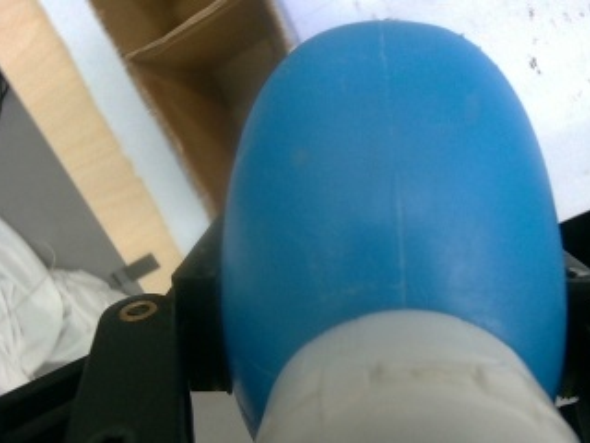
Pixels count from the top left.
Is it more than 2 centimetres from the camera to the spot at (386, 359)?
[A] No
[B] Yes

[B] Yes

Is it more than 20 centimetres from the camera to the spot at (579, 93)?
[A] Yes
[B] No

[A] Yes

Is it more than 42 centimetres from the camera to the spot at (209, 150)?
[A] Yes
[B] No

[B] No

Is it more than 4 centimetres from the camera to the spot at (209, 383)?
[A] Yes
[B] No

[A] Yes

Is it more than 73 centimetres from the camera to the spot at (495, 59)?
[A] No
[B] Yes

[A] No

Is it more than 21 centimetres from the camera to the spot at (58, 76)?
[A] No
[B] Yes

[B] Yes

